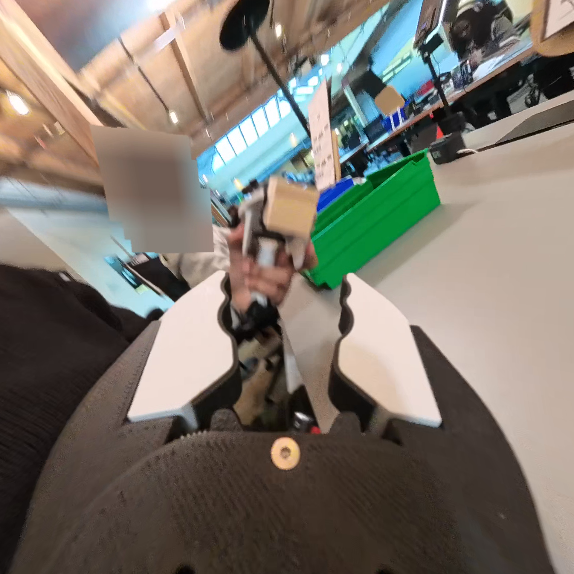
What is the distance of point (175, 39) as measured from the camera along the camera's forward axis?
3.129m

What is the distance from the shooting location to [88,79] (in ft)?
9.324

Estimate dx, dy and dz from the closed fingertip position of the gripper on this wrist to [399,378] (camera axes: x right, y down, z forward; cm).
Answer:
(3.4, 3.4, -7.5)

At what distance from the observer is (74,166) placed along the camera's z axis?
3.891 m

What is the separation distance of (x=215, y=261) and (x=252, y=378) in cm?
122.5

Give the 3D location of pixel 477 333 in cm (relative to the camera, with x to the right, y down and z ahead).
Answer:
(16.4, 4.0, 20.8)

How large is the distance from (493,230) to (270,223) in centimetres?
29.1

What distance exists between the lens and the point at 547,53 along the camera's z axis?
0.932 feet

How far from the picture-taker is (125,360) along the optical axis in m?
0.075

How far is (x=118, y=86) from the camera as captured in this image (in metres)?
3.418

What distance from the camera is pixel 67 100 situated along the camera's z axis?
1523 millimetres

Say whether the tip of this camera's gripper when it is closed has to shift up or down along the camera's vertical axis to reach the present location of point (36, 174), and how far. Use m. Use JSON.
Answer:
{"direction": "up", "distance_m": 1.671}

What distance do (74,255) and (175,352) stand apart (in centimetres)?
486.3

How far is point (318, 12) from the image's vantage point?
180.57 inches

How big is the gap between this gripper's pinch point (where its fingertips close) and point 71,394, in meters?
0.219

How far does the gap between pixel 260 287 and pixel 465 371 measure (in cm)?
21.5

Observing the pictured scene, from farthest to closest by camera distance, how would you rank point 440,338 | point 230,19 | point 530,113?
point 230,19 → point 530,113 → point 440,338

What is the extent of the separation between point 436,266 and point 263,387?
1562 millimetres

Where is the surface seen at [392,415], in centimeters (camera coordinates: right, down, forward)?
(2.7, 3.3, 6.2)

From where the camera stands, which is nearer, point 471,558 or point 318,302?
point 471,558

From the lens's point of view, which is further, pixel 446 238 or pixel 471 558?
pixel 446 238

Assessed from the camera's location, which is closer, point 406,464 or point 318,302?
point 406,464

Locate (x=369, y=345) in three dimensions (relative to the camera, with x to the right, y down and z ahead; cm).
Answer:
(2.8, 2.0, 8.2)

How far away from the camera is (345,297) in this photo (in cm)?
11.9

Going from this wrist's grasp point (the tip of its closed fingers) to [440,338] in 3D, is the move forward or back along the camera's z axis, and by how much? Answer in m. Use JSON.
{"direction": "forward", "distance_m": 0.081}

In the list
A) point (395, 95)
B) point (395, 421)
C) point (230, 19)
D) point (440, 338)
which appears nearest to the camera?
point (395, 421)

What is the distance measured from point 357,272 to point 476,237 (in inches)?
7.21
